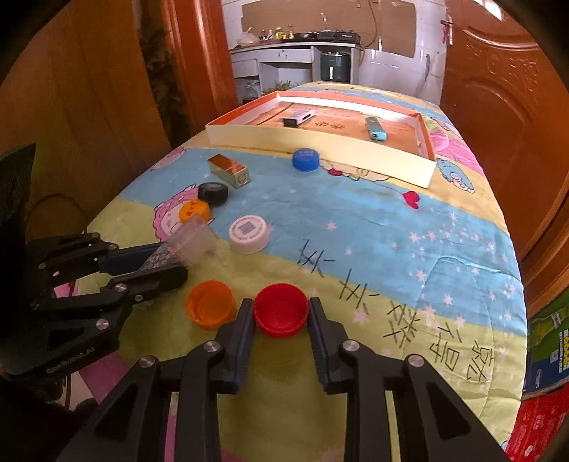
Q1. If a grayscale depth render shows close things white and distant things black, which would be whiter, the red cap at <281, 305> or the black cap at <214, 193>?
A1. The red cap

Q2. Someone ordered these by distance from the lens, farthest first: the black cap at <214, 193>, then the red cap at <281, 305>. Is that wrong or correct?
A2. Correct

